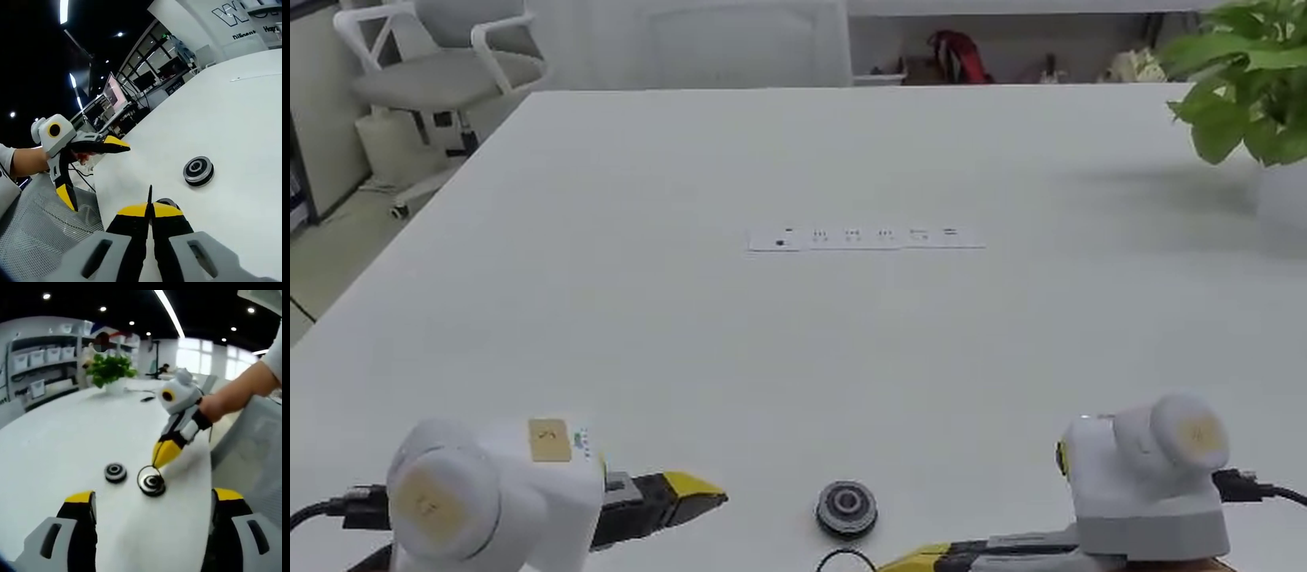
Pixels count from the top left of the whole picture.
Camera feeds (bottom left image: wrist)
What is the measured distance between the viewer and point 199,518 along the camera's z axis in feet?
0.48

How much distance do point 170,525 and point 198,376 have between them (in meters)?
4.67

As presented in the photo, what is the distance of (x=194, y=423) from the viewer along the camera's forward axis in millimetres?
196

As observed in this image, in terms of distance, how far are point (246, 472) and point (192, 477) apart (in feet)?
0.38

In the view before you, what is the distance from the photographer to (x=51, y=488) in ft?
0.62

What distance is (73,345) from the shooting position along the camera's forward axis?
197.1 cm

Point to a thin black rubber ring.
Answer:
[138,477]

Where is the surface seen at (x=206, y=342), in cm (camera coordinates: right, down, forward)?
(242.4, -347.9, 339.5)

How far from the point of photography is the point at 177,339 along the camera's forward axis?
12.456 ft

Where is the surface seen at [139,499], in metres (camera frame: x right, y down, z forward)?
(-0.005, 0.115, 0.189)

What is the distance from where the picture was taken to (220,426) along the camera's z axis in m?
2.00

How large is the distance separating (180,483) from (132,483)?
0.305ft

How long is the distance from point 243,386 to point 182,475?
25.3 cm

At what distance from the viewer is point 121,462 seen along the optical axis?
0.889 ft

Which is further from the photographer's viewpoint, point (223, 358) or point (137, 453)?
point (223, 358)

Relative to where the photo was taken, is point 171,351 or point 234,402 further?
point 171,351

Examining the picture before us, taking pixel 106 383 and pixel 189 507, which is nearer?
pixel 189 507

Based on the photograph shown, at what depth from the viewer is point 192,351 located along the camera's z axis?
12.385 ft
